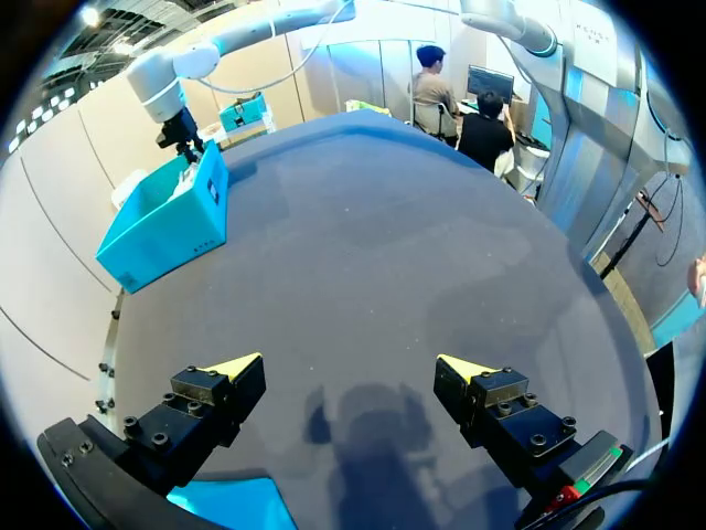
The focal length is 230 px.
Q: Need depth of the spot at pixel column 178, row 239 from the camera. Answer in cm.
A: 35.4 centimeters.
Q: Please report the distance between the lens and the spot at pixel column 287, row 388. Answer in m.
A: Roughly 0.246 meters from the viewpoint.
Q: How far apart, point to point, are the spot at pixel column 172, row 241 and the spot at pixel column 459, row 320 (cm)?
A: roughly 50.3 centimeters
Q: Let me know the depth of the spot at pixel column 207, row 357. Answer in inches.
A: 10.8 inches, roughly.
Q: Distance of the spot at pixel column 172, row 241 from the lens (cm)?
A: I'd say 35.0 centimeters.
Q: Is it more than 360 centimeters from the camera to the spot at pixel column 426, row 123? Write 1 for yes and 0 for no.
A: 0
